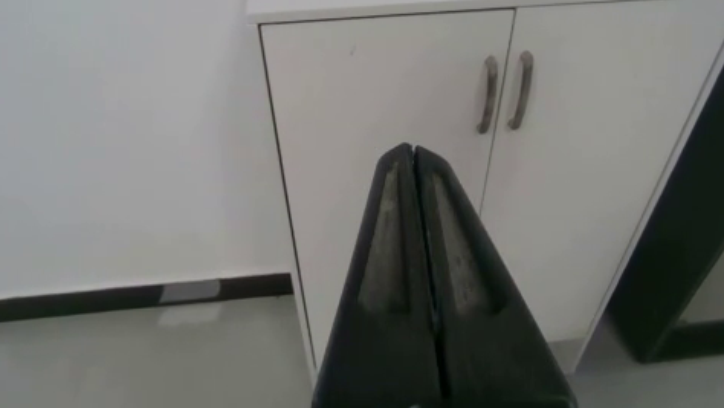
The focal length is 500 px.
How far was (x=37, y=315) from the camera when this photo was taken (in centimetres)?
103.3

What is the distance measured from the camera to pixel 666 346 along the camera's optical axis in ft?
3.039

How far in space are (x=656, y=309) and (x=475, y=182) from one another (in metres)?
0.544

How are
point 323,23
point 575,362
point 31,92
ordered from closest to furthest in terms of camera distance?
1. point 323,23
2. point 31,92
3. point 575,362

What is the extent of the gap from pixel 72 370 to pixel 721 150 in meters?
1.176

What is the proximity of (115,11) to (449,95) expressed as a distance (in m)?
0.467

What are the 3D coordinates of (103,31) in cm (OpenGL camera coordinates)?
(-35.2, 23.5, -67.2)

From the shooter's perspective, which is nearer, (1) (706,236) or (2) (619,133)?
(2) (619,133)

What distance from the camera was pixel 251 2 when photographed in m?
0.444

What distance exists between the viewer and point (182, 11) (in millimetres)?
666

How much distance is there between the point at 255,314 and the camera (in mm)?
1057

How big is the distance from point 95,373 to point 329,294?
558mm

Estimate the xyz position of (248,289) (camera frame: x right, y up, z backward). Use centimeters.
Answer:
(-23.9, -18.0, -106.7)

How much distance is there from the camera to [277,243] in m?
0.992

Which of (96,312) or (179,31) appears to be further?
(96,312)

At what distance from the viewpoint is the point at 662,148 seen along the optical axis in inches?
23.85

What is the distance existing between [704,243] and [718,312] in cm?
18.3

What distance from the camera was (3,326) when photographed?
1.034 meters

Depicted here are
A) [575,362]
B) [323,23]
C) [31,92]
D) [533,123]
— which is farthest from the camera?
[575,362]

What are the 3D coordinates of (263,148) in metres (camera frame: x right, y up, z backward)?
(-0.161, 0.091, -0.819)

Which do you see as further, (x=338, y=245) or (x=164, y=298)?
(x=164, y=298)

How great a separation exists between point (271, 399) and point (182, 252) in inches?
12.77

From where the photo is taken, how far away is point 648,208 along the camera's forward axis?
2.171ft
